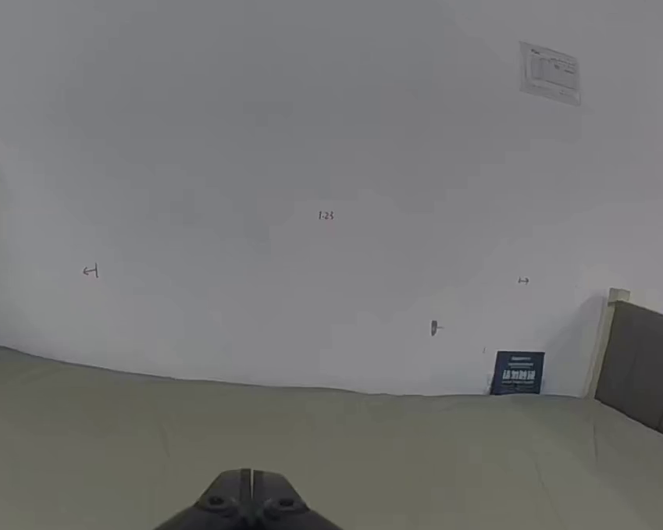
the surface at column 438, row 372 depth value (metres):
1.258
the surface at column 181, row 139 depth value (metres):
1.090
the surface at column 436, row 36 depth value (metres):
1.146
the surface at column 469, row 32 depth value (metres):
1.156
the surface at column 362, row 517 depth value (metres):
0.623
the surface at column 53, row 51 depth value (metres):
1.007
